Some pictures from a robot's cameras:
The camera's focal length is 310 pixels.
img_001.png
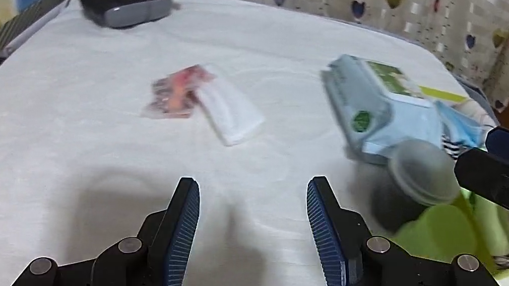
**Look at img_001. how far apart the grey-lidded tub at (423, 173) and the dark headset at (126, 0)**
425 mm

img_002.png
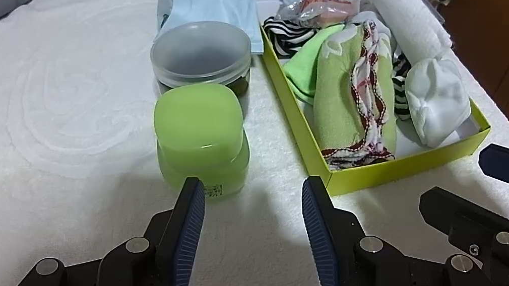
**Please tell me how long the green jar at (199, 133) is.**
66 mm

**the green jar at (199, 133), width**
46 mm

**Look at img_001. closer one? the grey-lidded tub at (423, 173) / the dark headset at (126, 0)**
the grey-lidded tub

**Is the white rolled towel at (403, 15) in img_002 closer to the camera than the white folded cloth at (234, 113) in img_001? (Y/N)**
Y

